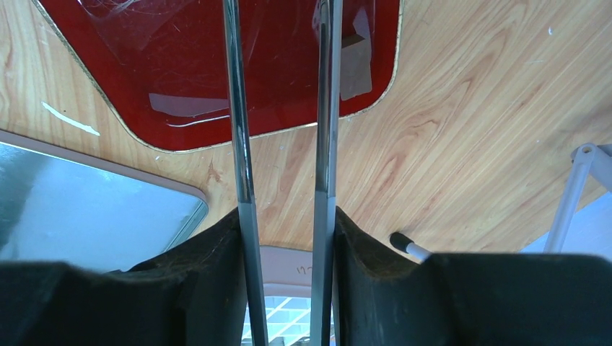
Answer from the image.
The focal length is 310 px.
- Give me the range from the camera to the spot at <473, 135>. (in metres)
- approx. 0.277 m
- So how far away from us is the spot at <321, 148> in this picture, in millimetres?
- approx. 107 mm
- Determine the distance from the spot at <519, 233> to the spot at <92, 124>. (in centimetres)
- approx. 53.5 cm
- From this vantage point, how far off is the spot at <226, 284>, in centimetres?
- approx. 9.1 cm
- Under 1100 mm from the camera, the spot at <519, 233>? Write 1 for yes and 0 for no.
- 1
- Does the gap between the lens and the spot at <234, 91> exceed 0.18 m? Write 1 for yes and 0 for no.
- 0
